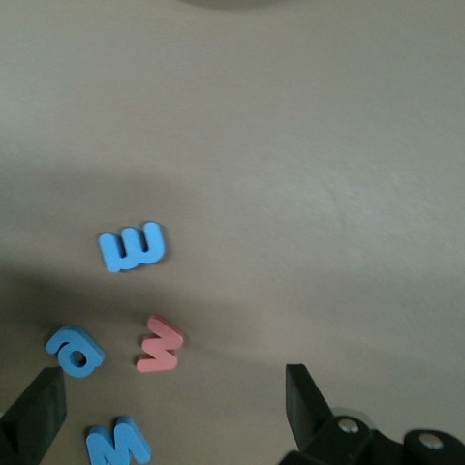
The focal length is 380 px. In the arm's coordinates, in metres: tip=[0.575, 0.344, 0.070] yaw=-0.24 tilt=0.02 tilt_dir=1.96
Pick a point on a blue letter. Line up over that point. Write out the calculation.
Blue letter: pixel (137, 256)
Spot straight below the gripper: (183, 316)
Offset right in the image ≈ -0.026 m
Offset up in the image ≈ 0.041 m
Image right, in the arm's axes = (cos(yaw), sin(yaw)) = (cos(-0.24), sin(-0.24)) = (0.971, -0.238)
Image up, in the arm's axes = (-sin(yaw), cos(yaw)) = (0.238, 0.971)
Move = offset right × image right + offset up × image up = -0.026 × (0.971, -0.238) + 0.041 × (0.238, 0.971) = (-0.015, 0.046) m
Goal = tip + move = (0.575, 0.344) + (-0.015, 0.046) = (0.560, 0.390) m
Length of the move = √((-0.015)² + 0.046²) = 0.048 m
Lined up before the move (within 0.02 m)? 0.048 ≥ 0.02, so no
